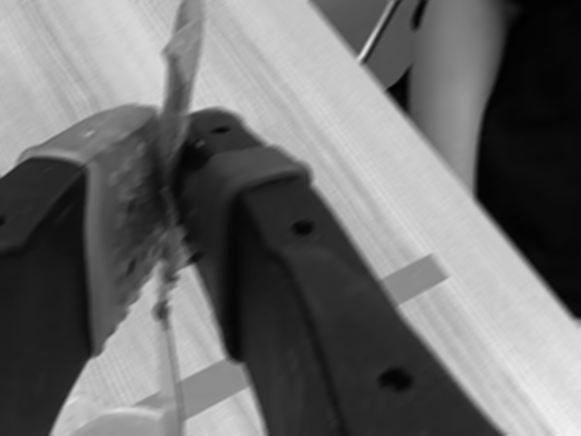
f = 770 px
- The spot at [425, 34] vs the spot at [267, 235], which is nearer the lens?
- the spot at [267, 235]
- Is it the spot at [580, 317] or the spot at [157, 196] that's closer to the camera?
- the spot at [157, 196]
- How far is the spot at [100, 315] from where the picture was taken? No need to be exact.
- 11 cm
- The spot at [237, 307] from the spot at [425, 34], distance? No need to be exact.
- 66 cm
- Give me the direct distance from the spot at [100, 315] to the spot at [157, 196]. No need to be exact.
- 2 cm
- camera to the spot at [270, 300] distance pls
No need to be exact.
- 9 cm
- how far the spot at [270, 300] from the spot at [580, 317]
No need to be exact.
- 69 cm
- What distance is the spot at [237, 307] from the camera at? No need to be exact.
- 11 cm
